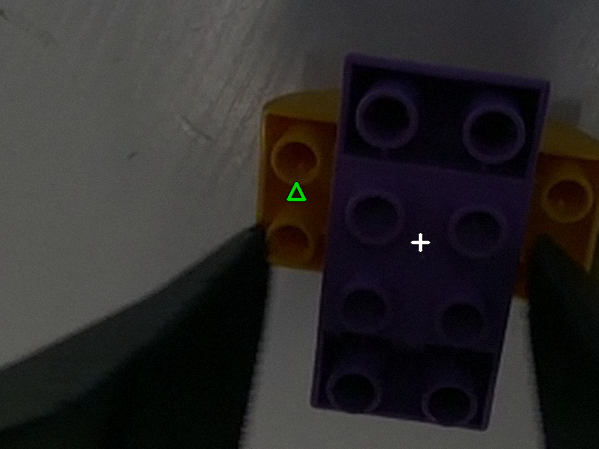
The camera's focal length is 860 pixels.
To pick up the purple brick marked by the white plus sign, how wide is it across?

Probably around 31mm.

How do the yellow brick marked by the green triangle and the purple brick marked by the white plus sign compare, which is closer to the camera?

The purple brick is closer.

